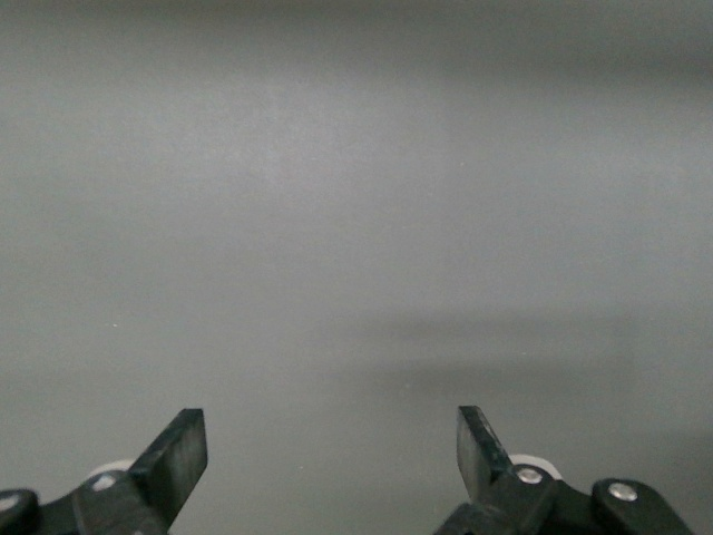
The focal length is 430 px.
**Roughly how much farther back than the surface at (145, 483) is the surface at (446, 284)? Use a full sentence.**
Behind the surface at (145, 483), at a greater camera distance, sits the surface at (446, 284), by 44.2 cm.

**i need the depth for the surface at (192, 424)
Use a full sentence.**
The depth of the surface at (192, 424) is 13.9 cm.

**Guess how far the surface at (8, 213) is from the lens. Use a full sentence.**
The depth at the surface at (8, 213) is 54.4 cm.

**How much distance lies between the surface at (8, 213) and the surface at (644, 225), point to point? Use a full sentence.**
Taking depth into account, the surface at (8, 213) and the surface at (644, 225) are 80.8 cm apart.

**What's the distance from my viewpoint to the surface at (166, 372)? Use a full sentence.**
The distance from the camera to the surface at (166, 372) is 57.5 cm.

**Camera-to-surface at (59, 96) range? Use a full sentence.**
Judging by eye, the surface at (59, 96) is 52.3 cm from the camera.

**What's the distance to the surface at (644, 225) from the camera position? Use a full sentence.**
The camera sees the surface at (644, 225) at a depth of 54.3 cm.

